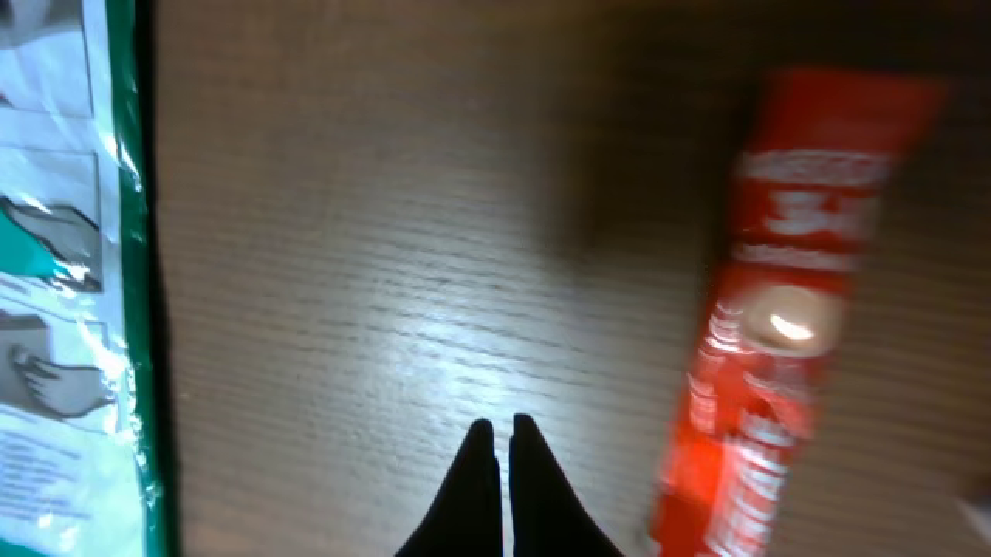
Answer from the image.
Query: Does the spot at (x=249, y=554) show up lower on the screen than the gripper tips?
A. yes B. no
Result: A. yes
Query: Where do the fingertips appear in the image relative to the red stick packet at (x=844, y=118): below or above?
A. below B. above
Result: A. below
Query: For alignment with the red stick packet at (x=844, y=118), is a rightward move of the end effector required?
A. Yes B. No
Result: A. Yes
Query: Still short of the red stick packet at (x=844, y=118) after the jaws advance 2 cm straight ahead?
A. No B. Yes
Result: B. Yes
